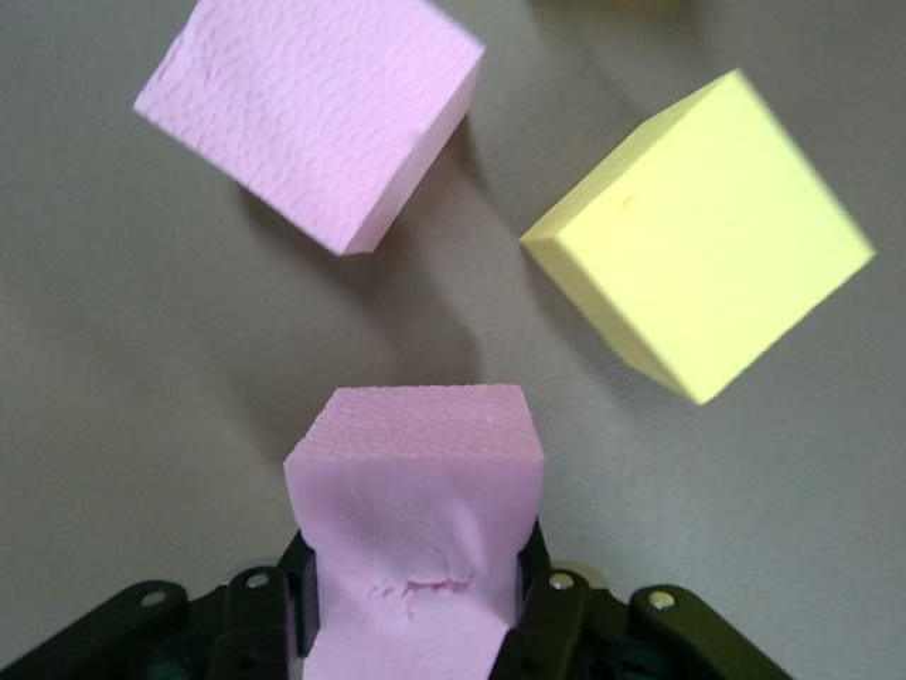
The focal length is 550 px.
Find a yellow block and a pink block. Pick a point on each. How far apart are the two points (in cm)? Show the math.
Yellow block: pixel (702, 240), depth: about 14.0 cm
Pink block: pixel (414, 482), depth: about 12.3 cm
Gap in the image plane: about 9.3 cm
Depth gap = 14.0 - 12.3 = 1.7 cm
Distance = sqrt(gap in the image plane^2 + depth gap^2) = sqrt(9.3^2 + 1.7^2) = 9.5 cm
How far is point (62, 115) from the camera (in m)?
0.18
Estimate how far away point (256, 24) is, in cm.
12.6
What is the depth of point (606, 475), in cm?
21.4
